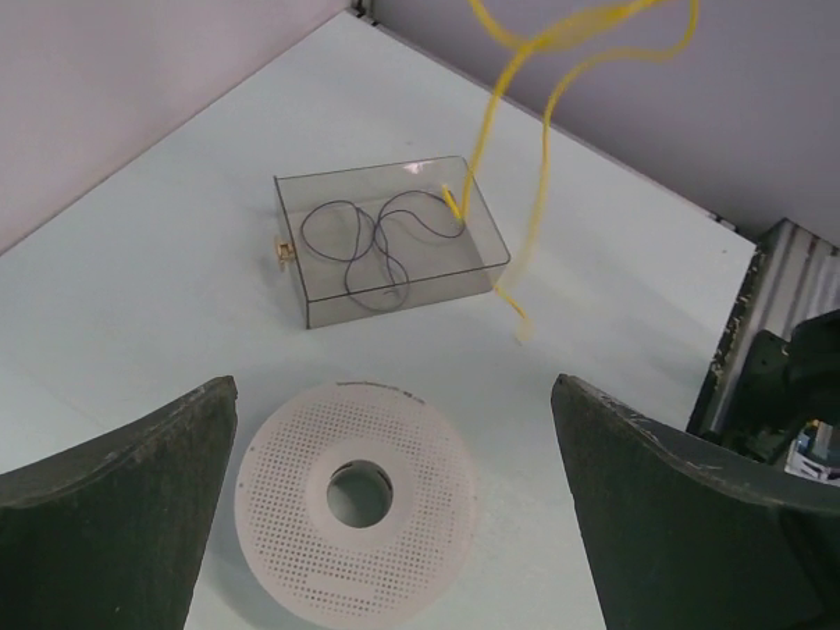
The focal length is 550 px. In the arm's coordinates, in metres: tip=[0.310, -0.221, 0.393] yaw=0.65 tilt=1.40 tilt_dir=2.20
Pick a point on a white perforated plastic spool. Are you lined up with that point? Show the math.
White perforated plastic spool: pixel (349, 579)
Where the gripper would land if lowered vertically: (346, 544)
Gap right in the image ≈ 0.003 m
Gap up in the image ≈ -0.025 m
Image right, in the arm's axes = (cos(yaw), sin(yaw)) = (cos(0.65), sin(0.65)) = (0.796, 0.605)
Image up, in the arm's axes = (-sin(yaw), cos(yaw)) = (-0.605, 0.796)
Move = gap right × image right + gap up × image up = 0.003 × (0.796, 0.605) + (-0.025) × (-0.605, 0.796) = (0.018, -0.018) m
Target = tip + move = (0.310, -0.221) + (0.018, -0.018) = (0.328, -0.239) m
Length of the move = √(0.018² + (-0.018)²) = 0.025 m
Lined up (within 0.02 m)? 0.025 ≥ 0.02, so no
